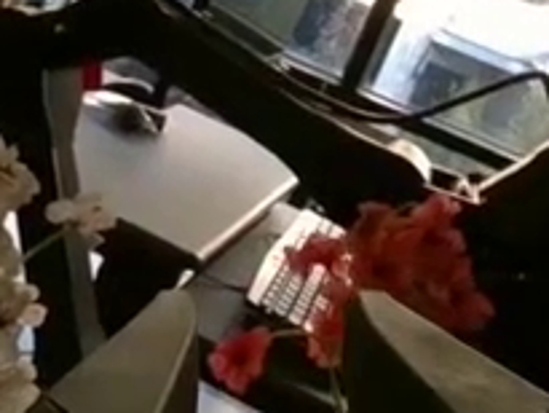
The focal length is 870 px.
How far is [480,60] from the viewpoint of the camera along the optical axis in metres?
2.850

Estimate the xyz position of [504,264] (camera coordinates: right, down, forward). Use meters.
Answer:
(0.122, 0.031, 0.482)

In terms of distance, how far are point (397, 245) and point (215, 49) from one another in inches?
6.41

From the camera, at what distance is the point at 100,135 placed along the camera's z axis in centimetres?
116.8

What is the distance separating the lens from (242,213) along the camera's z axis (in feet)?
3.652

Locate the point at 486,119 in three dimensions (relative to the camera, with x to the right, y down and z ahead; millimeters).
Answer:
(669, -280, 2866)

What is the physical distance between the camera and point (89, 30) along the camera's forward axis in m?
0.537

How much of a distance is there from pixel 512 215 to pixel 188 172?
737mm

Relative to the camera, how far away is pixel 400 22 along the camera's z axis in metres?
2.841

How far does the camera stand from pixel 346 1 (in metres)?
2.824

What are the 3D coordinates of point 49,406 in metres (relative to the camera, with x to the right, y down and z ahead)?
(-0.020, 0.017, 0.074)

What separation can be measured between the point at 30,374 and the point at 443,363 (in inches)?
12.04

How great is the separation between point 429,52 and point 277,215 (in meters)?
1.746

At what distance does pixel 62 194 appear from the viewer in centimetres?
56.3

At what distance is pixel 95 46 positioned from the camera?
0.538m

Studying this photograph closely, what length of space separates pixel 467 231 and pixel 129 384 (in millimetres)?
421

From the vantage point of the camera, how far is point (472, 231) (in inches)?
19.05
